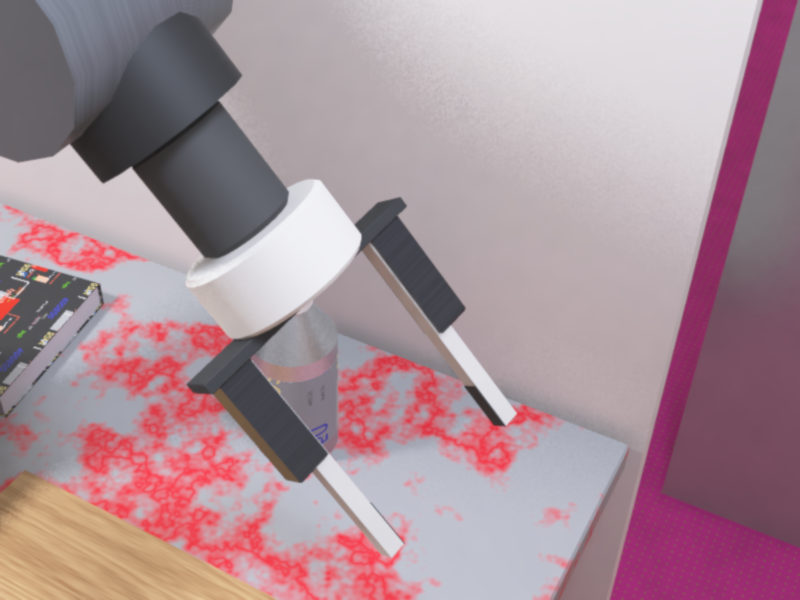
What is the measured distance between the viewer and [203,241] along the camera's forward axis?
50.1 cm

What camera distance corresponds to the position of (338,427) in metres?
0.905

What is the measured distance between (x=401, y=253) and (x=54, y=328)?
486 millimetres

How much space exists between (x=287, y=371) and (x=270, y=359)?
0.014m

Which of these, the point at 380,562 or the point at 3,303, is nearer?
the point at 380,562

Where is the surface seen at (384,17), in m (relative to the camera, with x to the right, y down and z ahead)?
(-0.010, -0.189, 0.785)

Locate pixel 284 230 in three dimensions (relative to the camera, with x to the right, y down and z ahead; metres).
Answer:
(-0.048, -0.029, 0.486)

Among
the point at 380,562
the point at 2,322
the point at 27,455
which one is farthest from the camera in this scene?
the point at 2,322

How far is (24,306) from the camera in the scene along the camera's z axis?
963 millimetres

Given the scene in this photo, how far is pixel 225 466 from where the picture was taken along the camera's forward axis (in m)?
0.873

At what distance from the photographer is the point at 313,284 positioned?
0.493 meters

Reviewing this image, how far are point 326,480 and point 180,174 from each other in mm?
151

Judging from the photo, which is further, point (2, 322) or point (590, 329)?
point (2, 322)

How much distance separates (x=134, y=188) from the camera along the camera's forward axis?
3.330ft

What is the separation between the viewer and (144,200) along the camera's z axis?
1.018 m

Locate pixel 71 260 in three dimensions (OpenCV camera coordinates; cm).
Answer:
(-29.4, -3.5, 104.6)

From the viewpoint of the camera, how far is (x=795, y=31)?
4.322ft

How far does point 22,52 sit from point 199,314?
0.575 meters

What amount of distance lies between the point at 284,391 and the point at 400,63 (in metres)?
0.241

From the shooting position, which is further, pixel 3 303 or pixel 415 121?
pixel 3 303

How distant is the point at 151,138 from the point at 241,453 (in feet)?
1.492

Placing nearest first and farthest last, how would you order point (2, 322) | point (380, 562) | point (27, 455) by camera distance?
point (380, 562)
point (27, 455)
point (2, 322)

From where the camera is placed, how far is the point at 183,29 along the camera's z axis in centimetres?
47.2
